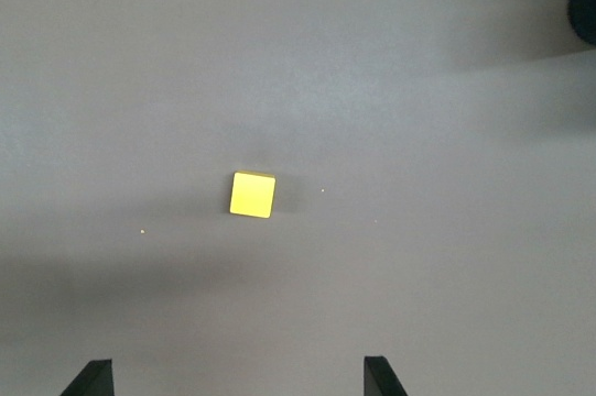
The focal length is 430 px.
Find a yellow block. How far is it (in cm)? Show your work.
Pixel: (252, 195)
Opposite edges: (249, 215), (255, 172)
Apparent size = √((255 − 249)² + (215 − 172)²) = 43 px
True size ≈ 5.3 cm
Depth = focal length × true size / apparent size = 430 × 5.3 / 43 = 53.0 cm
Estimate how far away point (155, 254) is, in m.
0.576
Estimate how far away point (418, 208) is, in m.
0.562
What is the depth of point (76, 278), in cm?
58.3
